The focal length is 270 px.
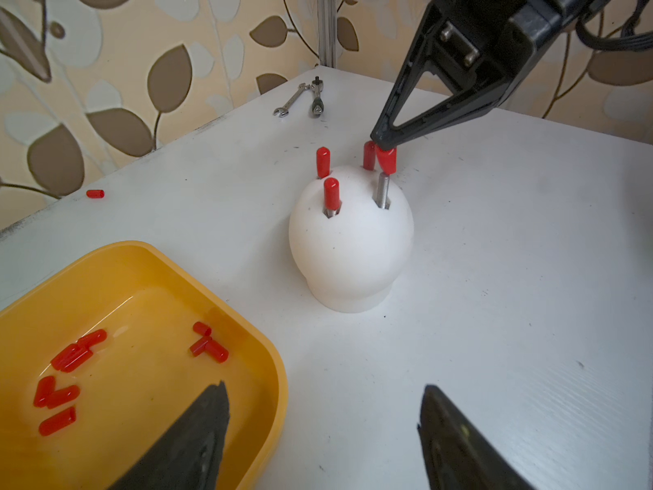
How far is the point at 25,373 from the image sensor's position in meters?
0.238

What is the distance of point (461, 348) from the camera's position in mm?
253

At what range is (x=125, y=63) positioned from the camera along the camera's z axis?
17.14 inches

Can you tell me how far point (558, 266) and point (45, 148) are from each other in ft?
2.290

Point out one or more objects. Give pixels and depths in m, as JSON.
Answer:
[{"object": "white desk", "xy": [526, 297], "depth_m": 0.282}, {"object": "white rounded dome", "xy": [349, 255], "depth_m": 0.214}, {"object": "shallow yellow plastic tray", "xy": [144, 340], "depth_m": 0.267}]

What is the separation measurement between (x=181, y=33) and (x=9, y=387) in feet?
1.724

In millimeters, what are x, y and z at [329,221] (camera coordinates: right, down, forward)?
(2, -17, 213)

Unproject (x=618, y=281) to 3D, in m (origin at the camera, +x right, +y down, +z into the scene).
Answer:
(0.304, 0.036, 0.288)

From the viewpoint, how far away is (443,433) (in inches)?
3.01

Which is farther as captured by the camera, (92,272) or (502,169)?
(502,169)

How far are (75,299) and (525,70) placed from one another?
394 millimetres

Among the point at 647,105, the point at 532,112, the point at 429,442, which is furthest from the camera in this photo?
the point at 532,112

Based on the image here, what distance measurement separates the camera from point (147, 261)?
0.904 feet

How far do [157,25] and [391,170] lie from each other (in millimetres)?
497

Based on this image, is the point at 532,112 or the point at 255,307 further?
the point at 532,112

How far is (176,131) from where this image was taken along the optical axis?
21.02 inches

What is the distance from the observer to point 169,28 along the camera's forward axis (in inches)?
18.17

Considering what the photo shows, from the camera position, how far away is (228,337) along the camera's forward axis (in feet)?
0.811
